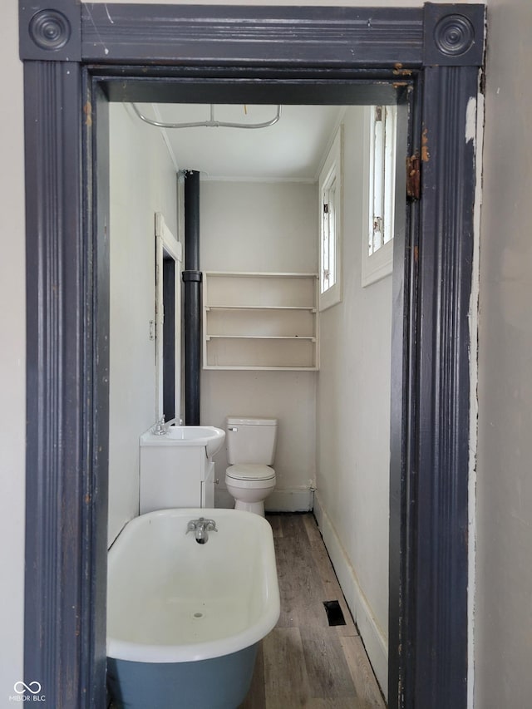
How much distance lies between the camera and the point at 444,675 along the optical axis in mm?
838

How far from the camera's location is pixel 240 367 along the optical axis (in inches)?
131

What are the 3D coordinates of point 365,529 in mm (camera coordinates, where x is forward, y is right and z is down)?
(1917, 466, 820)

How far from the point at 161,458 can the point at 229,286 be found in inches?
69.6

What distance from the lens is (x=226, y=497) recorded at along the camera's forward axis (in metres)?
3.47

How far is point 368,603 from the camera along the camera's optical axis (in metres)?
1.84

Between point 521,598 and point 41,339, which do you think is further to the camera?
point 41,339

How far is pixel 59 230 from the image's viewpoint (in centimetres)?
84

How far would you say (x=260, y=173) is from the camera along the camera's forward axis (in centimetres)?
340

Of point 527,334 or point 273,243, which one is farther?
point 273,243

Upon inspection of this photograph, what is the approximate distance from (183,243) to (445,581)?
3064mm

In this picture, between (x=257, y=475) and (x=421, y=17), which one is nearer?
(x=421, y=17)

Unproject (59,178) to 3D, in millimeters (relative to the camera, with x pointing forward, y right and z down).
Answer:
(837, -423, -361)

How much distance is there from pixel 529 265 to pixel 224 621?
75.5 inches

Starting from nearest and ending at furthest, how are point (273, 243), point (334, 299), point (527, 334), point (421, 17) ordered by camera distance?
point (527, 334) → point (421, 17) → point (334, 299) → point (273, 243)

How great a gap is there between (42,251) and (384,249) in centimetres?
127

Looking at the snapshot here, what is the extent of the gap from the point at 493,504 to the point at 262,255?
3.01 m

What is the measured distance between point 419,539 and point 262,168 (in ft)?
10.3

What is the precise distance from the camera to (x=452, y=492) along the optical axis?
0.85m

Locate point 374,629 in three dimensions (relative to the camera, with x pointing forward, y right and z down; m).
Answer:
(1.71, 0.45, 1.15)

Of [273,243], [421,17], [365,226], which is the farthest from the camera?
[273,243]

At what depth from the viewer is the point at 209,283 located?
349 centimetres

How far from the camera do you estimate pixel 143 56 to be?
0.83 metres
